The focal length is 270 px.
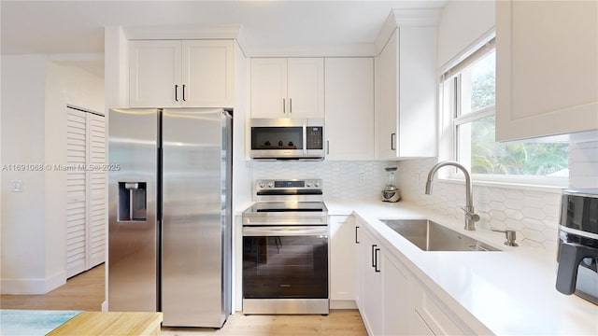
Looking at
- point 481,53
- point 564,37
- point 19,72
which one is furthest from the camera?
point 19,72

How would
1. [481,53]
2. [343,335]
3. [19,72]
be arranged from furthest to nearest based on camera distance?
1. [19,72]
2. [343,335]
3. [481,53]

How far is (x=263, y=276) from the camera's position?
219cm

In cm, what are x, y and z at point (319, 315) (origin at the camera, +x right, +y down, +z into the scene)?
(17, 124, 222)

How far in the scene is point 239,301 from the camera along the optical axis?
2240 mm

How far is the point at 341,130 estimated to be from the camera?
2.62 m

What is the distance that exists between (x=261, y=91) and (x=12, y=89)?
2.52 metres

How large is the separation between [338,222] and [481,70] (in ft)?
4.84

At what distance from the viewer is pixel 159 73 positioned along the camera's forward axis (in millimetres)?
2262

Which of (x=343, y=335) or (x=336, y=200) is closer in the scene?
(x=343, y=335)

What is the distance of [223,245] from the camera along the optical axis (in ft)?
6.76

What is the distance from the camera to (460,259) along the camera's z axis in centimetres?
103

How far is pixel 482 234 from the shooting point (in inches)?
54.6

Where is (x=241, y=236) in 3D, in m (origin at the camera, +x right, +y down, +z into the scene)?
(-0.48, 0.57, 2.22)

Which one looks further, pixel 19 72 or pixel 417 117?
pixel 19 72

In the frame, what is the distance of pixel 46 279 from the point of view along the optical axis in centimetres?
266

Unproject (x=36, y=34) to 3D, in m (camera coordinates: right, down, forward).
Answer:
(-2.26, -1.16, 2.29)

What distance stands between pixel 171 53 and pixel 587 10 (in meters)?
2.48

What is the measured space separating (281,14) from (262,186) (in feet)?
5.27

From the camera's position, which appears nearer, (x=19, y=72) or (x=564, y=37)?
(x=564, y=37)

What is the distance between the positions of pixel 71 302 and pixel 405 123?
3358mm

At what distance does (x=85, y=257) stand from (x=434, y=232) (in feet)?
12.2

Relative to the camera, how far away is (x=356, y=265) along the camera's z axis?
223 centimetres
